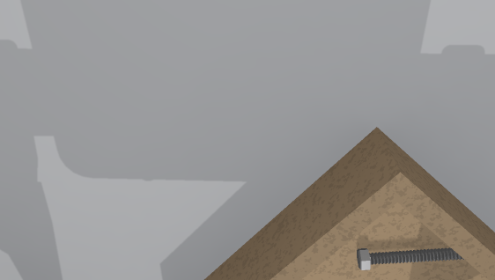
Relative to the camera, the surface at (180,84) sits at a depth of 0.119 m.
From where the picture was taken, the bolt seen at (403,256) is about 0.132 m away.
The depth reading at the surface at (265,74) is 0.118 m.
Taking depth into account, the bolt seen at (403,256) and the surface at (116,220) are 0.069 m apart.
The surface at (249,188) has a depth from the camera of 0.130 m.
